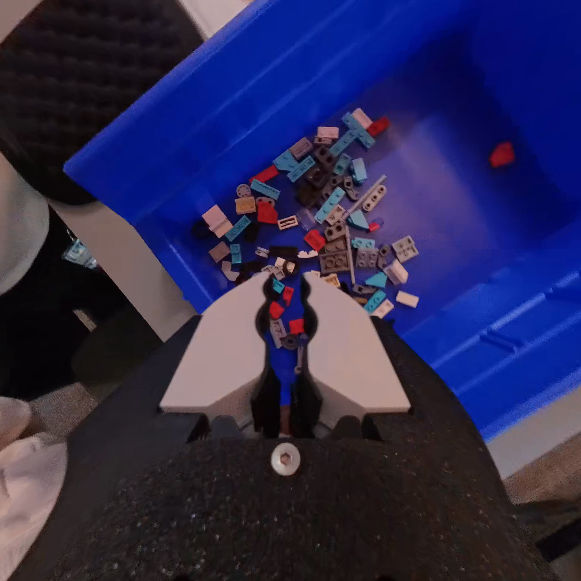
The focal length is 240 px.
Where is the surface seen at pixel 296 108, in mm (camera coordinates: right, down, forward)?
(4, -123, 164)

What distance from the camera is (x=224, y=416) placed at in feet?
0.20

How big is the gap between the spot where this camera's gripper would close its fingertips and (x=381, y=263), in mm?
95

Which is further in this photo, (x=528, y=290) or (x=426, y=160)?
(x=426, y=160)

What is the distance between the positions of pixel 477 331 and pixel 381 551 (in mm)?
167

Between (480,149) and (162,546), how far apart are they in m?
0.28

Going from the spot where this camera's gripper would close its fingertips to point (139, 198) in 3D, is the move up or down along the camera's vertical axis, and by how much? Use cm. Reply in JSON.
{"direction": "up", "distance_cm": 4.8}

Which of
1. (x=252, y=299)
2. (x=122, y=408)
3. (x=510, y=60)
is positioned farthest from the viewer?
(x=510, y=60)

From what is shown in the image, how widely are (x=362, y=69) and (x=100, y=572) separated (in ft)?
0.82

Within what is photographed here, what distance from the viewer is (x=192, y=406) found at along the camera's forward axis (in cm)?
6.3

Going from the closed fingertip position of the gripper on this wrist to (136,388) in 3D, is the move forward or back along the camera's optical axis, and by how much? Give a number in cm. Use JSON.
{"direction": "back", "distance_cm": 7.7}

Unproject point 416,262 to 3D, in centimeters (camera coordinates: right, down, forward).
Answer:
(10.6, -2.3, 20.4)

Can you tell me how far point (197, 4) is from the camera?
0.638 feet

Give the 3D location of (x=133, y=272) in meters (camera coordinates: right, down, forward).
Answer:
(-0.139, -0.016, 0.216)

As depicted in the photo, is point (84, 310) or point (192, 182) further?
point (84, 310)

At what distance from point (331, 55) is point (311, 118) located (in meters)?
0.04

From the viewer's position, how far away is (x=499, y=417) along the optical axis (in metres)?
0.11

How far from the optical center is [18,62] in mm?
184

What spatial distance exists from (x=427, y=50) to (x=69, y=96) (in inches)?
10.98

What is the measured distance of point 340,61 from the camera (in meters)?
0.15

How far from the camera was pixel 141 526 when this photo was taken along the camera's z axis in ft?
0.14

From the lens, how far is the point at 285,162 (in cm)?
19.8

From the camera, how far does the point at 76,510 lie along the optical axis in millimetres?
46

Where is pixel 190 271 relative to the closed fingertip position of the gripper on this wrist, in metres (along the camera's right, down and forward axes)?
(-0.066, -0.004, 0.021)

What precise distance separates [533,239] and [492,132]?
3.62 inches

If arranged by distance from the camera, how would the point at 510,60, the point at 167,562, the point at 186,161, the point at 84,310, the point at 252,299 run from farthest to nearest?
1. the point at 84,310
2. the point at 510,60
3. the point at 186,161
4. the point at 252,299
5. the point at 167,562

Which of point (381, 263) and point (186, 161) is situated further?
point (381, 263)
